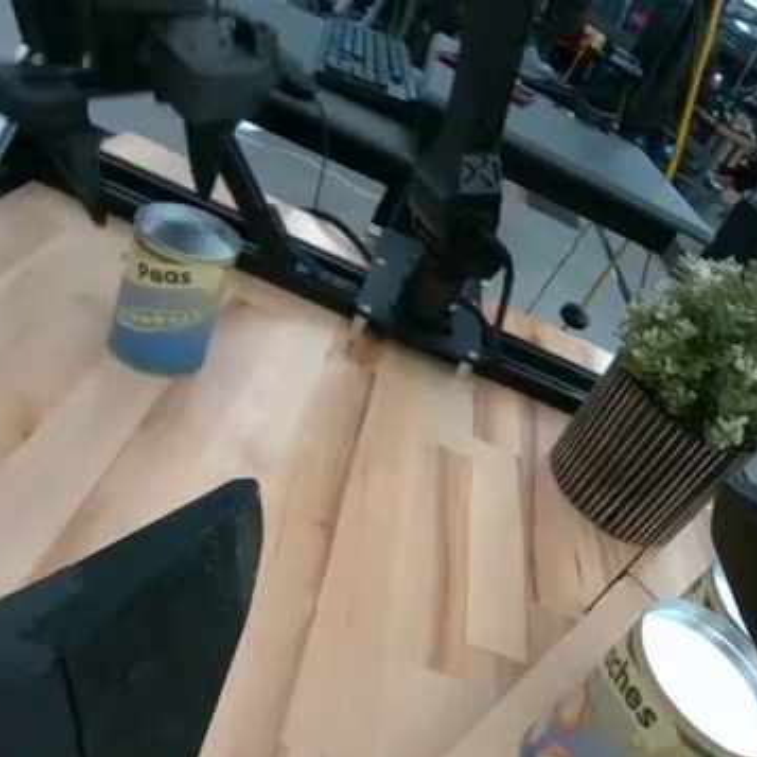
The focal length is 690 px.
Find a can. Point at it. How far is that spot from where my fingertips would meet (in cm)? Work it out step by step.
Where the fingertips would meet: pixel (500, 503), depth ≈ 10.9 cm
Can: pixel (181, 253), depth ≈ 42.1 cm
Ahead = object depth − fingertip depth = 42.1 − 10.9 = 31.2 cm
Right of the fingertips ≈ -16.6 cm
Down from the fingertips ≈ -10.0 cm
Total distance = √(ahead² + right² + down²) = √(31.2² + (-16.6)² + (-10.0)²) = 36.7 cm
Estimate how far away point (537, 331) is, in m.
0.792
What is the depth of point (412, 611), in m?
0.408
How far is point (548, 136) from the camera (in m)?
1.009
